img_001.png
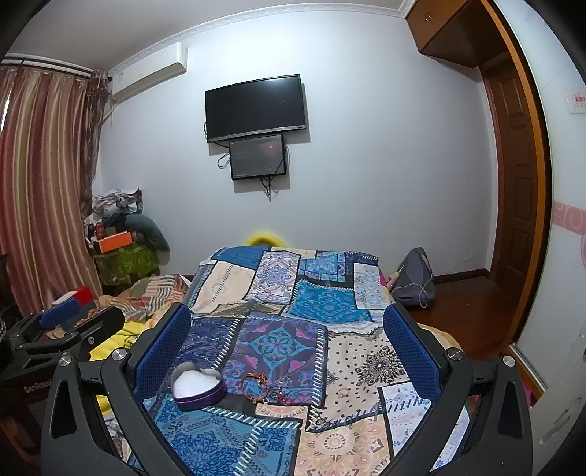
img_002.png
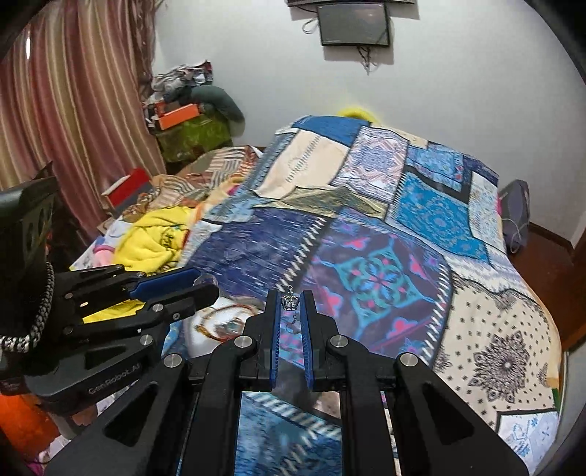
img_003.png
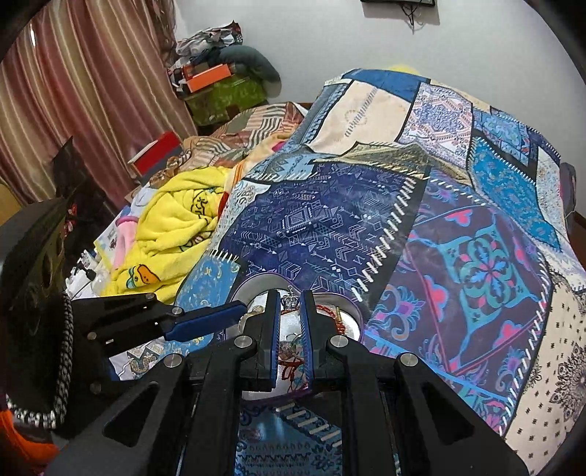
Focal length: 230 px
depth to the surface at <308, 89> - 130 cm
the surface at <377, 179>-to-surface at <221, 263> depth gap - 5 cm
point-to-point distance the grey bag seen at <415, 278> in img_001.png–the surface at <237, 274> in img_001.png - 121 cm
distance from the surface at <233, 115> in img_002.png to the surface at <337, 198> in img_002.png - 148 cm
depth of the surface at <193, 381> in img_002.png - 6 cm
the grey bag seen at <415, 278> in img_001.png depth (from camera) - 137 cm
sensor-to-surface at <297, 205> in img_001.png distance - 162 cm
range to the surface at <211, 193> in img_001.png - 165 cm
